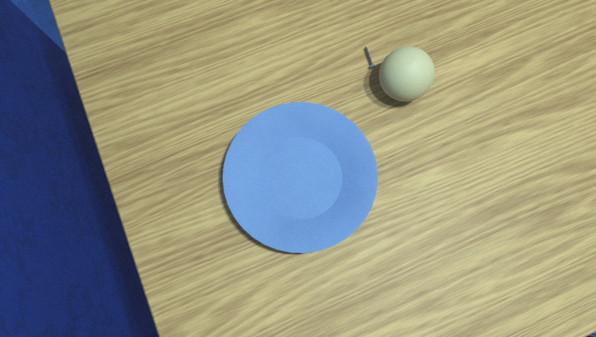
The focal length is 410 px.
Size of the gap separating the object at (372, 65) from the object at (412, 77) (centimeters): 1.3 centimeters
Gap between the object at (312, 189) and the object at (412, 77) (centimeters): 4.8 centimeters
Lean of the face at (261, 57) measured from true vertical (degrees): 90°
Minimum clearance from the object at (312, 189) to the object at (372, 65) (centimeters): 7.2 centimeters
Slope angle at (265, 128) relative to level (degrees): 25°
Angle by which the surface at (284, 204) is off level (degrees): 0°
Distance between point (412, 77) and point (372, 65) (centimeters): 6.6 centimeters
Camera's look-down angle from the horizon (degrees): 76°
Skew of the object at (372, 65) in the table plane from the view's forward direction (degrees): 15°
